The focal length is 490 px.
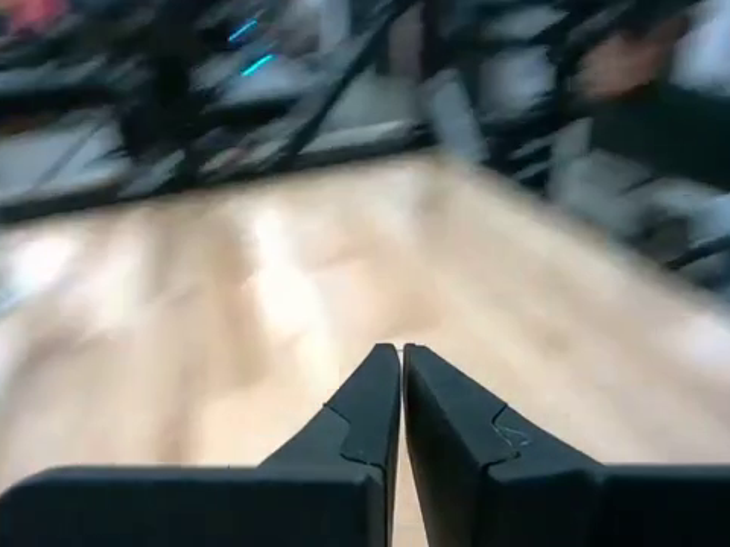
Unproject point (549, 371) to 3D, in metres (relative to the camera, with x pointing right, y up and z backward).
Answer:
(0.117, -0.062, -0.315)

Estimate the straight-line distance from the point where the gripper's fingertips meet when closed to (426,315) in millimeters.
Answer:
274

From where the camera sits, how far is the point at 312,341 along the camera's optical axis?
1.193 feet

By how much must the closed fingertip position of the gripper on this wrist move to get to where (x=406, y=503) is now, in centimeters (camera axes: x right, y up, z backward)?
(1.2, -9.3, -13.0)

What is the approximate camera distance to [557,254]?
451 millimetres

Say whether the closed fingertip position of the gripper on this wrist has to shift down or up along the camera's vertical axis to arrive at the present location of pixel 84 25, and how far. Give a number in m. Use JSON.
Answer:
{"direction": "up", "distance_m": 0.262}

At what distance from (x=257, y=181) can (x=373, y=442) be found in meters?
0.679

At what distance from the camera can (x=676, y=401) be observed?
28.5 cm

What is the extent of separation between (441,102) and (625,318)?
1.556 ft

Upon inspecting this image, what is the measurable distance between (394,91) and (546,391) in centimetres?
56.3

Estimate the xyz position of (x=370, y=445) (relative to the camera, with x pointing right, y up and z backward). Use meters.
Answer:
(0.001, -0.022, -0.062)

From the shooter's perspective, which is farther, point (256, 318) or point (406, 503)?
point (256, 318)

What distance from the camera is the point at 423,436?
8.3cm

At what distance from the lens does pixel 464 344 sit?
1.137 feet

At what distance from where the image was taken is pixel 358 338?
0.363 m

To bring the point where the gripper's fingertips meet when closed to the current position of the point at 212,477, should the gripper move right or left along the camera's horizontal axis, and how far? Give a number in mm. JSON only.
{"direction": "left", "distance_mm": 19}

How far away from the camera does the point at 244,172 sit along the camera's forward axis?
70.2cm

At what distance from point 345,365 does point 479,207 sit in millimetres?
299

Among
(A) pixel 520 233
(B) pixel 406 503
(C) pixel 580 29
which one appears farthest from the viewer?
(C) pixel 580 29

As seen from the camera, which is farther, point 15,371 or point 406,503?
point 15,371

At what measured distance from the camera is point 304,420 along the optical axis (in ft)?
0.965

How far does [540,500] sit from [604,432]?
0.261 m

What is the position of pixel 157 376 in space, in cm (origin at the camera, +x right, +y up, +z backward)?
(-14.6, -7.2, -34.1)

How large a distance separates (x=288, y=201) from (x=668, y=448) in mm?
487

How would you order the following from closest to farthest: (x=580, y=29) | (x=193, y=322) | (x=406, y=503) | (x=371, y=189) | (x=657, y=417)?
(x=406, y=503) < (x=657, y=417) < (x=193, y=322) < (x=371, y=189) < (x=580, y=29)

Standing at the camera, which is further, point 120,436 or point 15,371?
point 15,371

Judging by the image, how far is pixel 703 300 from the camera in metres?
0.371
